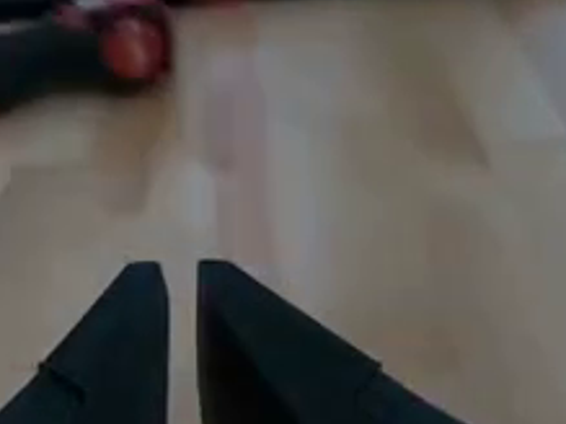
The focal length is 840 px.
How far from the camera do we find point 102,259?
39.0 centimetres

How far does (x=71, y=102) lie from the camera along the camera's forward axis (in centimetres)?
52.3

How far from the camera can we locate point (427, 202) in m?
0.421

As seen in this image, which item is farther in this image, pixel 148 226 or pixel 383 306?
pixel 148 226

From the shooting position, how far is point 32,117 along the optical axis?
50.9cm

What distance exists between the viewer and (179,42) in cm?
59.0

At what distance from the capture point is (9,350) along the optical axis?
0.341 meters

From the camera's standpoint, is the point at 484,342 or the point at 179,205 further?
the point at 179,205

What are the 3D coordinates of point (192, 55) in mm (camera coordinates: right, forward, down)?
(-62, 569, -106)

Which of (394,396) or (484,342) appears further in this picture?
(484,342)

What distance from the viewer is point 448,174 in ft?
1.447

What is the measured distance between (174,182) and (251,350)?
36.7 cm

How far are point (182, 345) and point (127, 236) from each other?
0.264ft

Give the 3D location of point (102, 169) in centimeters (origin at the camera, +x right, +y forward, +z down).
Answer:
(-10.0, 45.5, -2.3)

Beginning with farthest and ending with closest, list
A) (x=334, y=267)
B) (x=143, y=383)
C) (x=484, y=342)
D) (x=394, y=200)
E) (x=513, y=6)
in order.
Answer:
(x=513, y=6) → (x=394, y=200) → (x=334, y=267) → (x=484, y=342) → (x=143, y=383)

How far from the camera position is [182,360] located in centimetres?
33.8

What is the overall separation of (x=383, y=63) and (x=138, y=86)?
6.09 inches

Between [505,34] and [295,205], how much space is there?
22.8 centimetres

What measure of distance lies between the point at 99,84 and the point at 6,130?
7.5cm

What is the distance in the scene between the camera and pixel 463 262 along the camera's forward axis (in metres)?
0.384

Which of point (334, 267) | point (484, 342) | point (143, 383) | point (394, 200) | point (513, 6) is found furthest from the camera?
point (513, 6)

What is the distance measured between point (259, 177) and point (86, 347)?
36.9cm

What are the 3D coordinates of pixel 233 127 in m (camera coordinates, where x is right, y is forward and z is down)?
(-0.029, 0.487, -0.048)
